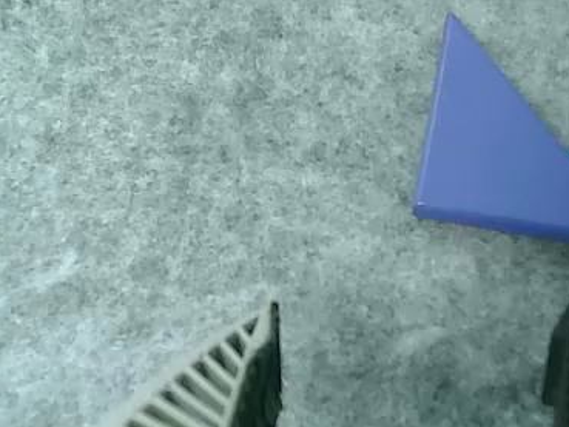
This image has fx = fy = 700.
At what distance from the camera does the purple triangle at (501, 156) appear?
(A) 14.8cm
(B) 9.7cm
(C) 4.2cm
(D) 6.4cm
(A)
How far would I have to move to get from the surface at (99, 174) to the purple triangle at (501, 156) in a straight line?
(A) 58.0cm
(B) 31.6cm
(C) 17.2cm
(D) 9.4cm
(D)
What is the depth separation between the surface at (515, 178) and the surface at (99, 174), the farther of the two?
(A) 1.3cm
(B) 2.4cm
(B)
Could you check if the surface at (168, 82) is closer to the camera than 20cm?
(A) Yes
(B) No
(A)
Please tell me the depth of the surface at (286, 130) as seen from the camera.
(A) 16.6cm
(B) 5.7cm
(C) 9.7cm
(A)
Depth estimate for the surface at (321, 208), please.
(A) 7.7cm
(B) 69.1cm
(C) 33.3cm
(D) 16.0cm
(D)
